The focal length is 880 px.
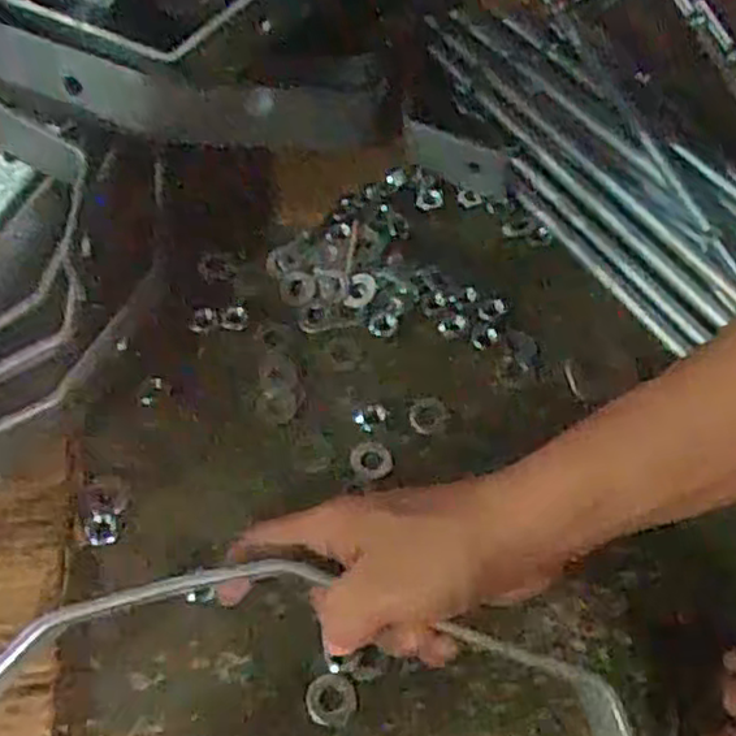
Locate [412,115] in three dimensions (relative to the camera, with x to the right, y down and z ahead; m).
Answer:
(0.032, -0.183, 0.633)

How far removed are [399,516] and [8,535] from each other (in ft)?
0.780

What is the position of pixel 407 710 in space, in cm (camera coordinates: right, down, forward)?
(2.1, 18.0, 46.5)

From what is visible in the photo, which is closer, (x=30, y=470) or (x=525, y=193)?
(x=30, y=470)

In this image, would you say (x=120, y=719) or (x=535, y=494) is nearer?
(x=535, y=494)

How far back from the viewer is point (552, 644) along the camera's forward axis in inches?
19.51

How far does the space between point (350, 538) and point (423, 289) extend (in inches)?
9.48

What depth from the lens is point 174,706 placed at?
45.8 cm

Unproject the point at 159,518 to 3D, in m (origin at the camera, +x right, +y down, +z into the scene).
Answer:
(-0.122, 0.088, 0.513)

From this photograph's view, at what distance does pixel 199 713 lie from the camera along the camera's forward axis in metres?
0.458

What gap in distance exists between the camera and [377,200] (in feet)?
2.074

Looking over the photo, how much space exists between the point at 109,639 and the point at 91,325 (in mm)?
181

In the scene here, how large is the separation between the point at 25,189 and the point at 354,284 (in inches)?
9.45

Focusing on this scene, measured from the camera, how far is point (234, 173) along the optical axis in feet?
2.027

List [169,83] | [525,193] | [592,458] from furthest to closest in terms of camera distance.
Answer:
[525,193] → [169,83] → [592,458]

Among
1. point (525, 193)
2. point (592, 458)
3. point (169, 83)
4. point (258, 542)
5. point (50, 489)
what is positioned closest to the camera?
point (592, 458)

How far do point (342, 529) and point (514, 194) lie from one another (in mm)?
329

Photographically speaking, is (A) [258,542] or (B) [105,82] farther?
(B) [105,82]

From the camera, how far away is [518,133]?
2.133 ft

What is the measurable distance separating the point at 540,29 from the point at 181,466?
48.4cm

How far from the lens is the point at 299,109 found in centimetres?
60.2

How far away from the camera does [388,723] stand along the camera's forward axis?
462 mm

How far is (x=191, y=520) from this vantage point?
0.517m
